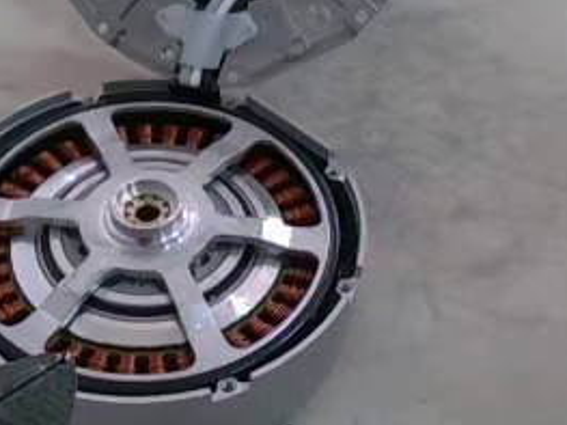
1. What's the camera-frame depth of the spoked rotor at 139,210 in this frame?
The camera is 6.1 in from the spoked rotor at 139,210.
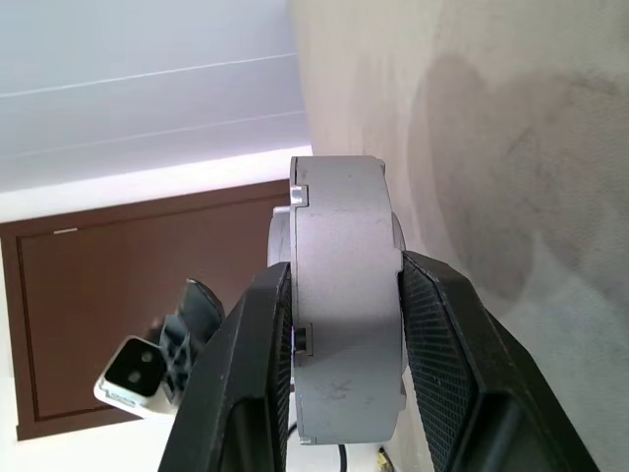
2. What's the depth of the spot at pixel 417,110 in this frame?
The camera is 6.8 in from the spot at pixel 417,110.
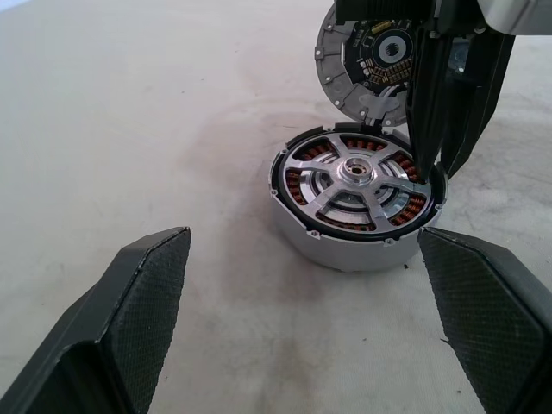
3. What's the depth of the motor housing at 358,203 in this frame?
The camera is 6.4 in from the motor housing at 358,203.
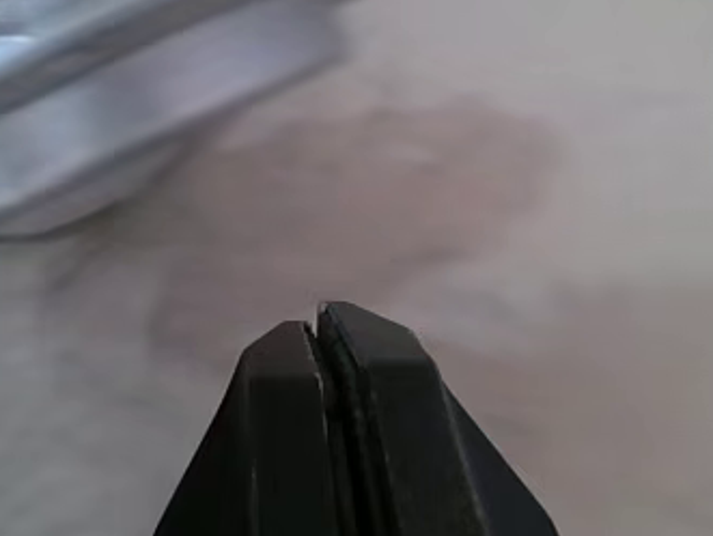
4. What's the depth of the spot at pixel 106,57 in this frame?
The camera is 3.7 in from the spot at pixel 106,57.
